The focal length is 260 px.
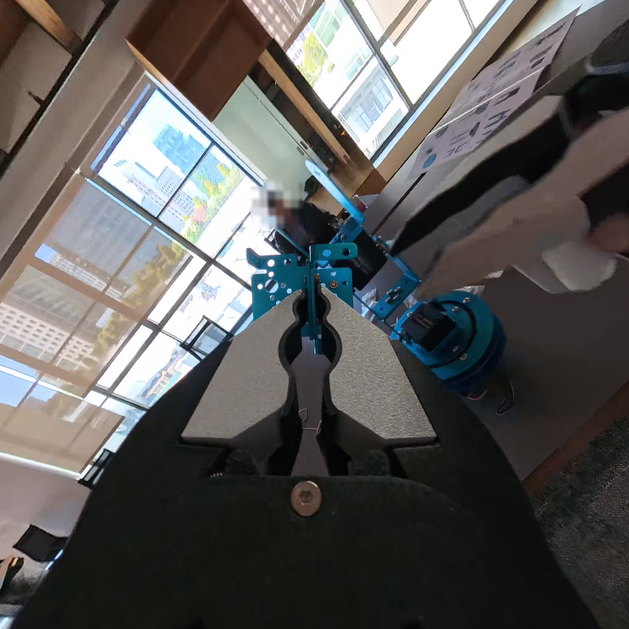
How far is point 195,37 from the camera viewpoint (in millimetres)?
2498

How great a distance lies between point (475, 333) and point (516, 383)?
0.265 ft

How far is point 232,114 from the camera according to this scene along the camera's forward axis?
257.7 centimetres

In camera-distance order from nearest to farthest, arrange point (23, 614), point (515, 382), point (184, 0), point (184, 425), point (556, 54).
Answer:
point (23, 614) → point (184, 425) → point (515, 382) → point (556, 54) → point (184, 0)

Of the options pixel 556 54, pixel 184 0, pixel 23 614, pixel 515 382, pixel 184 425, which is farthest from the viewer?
pixel 184 0

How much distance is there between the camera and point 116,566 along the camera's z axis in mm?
42

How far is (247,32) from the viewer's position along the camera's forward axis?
2584mm

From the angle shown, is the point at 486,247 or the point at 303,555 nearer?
the point at 303,555

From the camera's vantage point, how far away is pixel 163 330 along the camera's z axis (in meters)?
3.723

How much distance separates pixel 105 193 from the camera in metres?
2.964

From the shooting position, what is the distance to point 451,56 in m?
3.532

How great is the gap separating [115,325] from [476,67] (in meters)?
5.784

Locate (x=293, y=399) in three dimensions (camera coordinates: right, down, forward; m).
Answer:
(-0.006, 0.024, 0.075)

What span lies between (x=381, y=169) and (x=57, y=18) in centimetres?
324.3

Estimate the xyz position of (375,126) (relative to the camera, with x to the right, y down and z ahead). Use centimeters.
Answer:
(83.7, -257.3, 361.4)

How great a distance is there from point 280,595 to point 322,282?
13.4 cm

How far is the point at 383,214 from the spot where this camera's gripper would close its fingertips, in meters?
0.688

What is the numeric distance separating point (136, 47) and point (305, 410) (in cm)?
349.5

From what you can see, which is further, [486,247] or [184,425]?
[486,247]

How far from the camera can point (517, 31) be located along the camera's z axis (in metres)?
3.368

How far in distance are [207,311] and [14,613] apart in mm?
3273

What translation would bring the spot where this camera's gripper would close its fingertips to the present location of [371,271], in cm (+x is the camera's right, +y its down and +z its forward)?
(5.6, -2.8, 10.6)

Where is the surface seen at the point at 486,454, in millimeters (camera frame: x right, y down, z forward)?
(40, 32, 61)

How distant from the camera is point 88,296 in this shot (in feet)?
10.816

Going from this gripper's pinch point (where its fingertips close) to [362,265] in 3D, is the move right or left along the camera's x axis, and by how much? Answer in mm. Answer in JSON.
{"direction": "right", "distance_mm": 47}

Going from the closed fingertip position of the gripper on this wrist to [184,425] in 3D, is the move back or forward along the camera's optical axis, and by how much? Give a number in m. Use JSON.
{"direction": "back", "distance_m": 0.085}

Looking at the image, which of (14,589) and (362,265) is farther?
(14,589)
